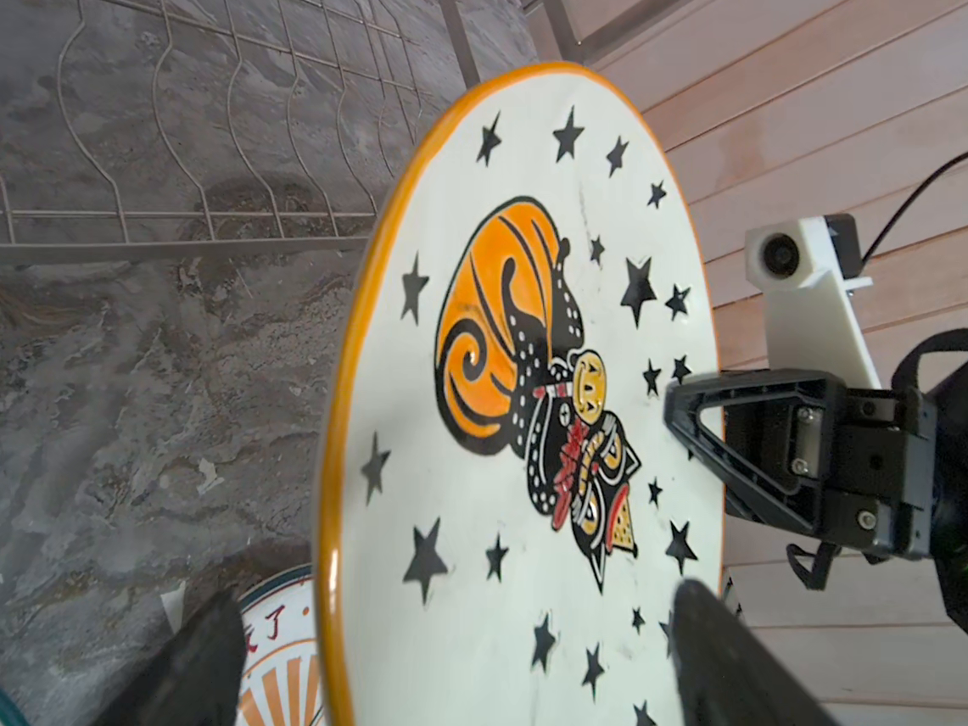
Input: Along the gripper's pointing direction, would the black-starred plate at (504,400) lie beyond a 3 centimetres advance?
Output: yes
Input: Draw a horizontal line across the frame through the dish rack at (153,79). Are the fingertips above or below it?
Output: In the frame, the fingertips are below the dish rack at (153,79).
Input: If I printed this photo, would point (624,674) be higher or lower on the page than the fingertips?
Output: In the photo, point (624,674) appears lower than the fingertips.
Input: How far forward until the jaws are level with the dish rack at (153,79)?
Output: About 23.1 centimetres, forward only.
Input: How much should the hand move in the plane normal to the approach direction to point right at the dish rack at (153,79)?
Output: It's 15.0 centimetres to the left and 4.7 centimetres up in the gripper's frame.
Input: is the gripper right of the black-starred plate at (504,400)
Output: no
